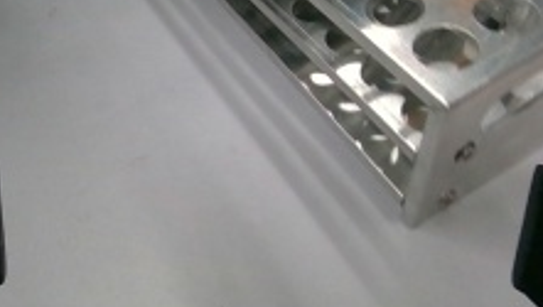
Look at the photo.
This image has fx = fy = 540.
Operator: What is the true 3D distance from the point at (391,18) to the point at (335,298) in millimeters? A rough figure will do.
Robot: Approximately 102 millimetres
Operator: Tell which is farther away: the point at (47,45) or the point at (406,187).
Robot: The point at (47,45)
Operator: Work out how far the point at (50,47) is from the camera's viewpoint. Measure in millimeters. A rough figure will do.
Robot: Approximately 292 millimetres
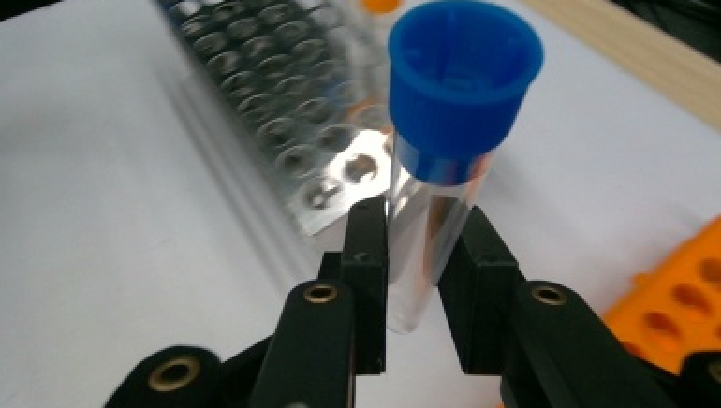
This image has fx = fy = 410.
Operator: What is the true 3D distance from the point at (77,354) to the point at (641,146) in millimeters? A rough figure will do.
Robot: Approximately 392 millimetres
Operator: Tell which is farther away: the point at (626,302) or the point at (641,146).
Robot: The point at (641,146)
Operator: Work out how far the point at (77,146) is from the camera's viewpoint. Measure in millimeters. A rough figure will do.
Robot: Approximately 323 millimetres
